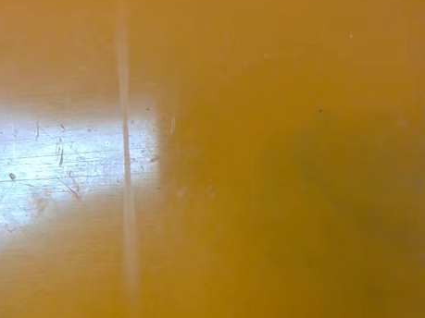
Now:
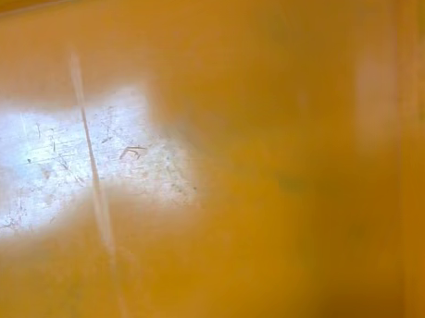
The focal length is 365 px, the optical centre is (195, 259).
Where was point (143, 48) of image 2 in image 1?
[254, 2]
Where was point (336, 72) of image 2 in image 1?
out of view
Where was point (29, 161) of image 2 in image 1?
[11, 177]
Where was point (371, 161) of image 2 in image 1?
out of view
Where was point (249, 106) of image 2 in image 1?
out of view
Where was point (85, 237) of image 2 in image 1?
out of view
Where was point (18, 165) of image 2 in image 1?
out of view
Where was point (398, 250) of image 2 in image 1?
out of view
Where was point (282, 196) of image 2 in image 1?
out of view
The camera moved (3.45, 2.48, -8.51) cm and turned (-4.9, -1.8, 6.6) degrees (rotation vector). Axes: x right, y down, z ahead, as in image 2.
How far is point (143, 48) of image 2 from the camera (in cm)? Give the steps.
Match in image 1: (254, 2)
Lens distortion: small
Without the rotation = (254, 2) rotated by (4.9, 1.8, -6.6) degrees = (236, -55)
Parallax in y = -55 - 48 = -103 px
Pixels from centre = -55 - 259 = -314 px
Depth = (focal length × move down - pixels from centre × move ahead) / parallax = (365 × 2.48 - (-314) × (-8.51)) / (-103) = (905.2 - 2672.14) / (-103) = -1766.94 / (-103) = 17.2 cm
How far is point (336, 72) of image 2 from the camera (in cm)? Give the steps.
Match in image 1: out of view, so can't triangulate
Depth ≈ 16.8 cm
